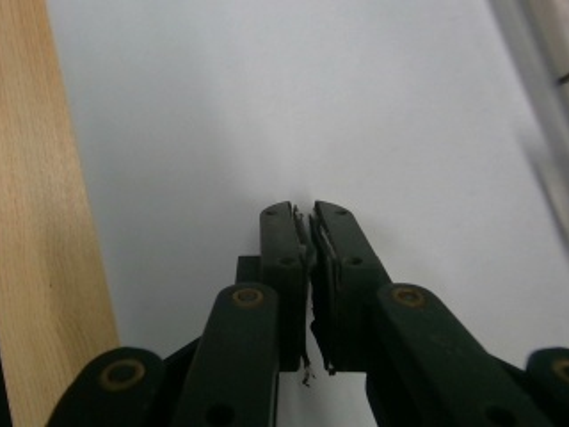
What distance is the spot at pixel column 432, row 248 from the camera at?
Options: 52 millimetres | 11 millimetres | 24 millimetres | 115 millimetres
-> 115 millimetres
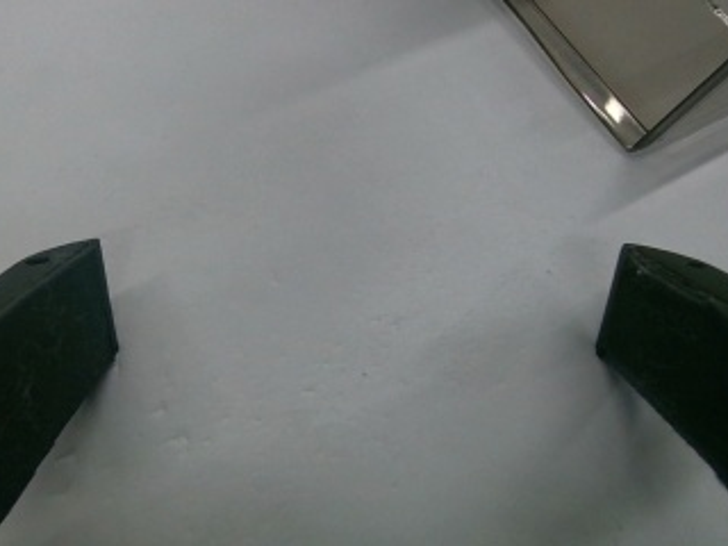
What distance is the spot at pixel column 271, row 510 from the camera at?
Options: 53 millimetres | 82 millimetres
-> 82 millimetres
